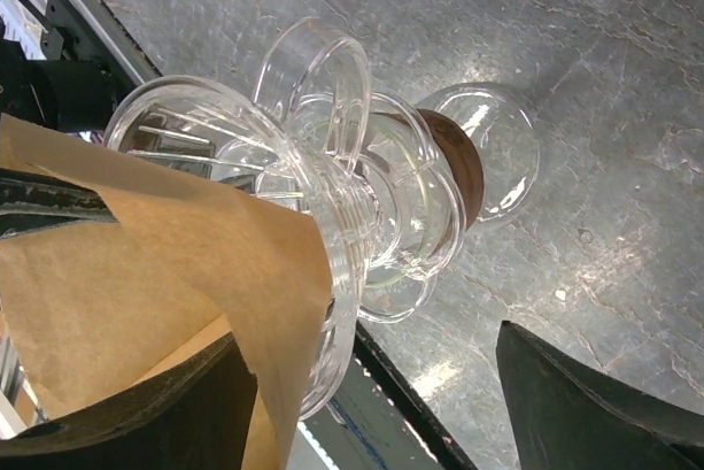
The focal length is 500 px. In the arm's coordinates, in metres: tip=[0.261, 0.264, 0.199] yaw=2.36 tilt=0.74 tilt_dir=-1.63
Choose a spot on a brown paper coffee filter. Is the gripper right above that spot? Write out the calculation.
Brown paper coffee filter: pixel (124, 313)
Spot straight below the gripper: (540, 212)
Error right in the image ≈ -0.072 m
Error up in the image ≈ 0.005 m, ignoring height (the point only appears below the landing spot because of the viewpoint)
Image right, in the arm's axes = (cos(yaw), sin(yaw)) = (cos(2.36), sin(2.36)) = (-0.710, 0.704)
Image up, in the arm's axes = (-sin(yaw), cos(yaw)) = (-0.704, -0.710)
Move = error right × image right + error up × image up = -0.072 × (-0.710, 0.704) + 0.005 × (-0.704, -0.710) = (0.048, -0.054) m
Target = tip + move = (0.261, 0.264) + (0.048, -0.054) = (0.309, 0.210) m
Distance to move = √(0.048² + (-0.054)²) = 0.072 m
Lined up (within 0.02 m)? 0.072 ≥ 0.02, so no
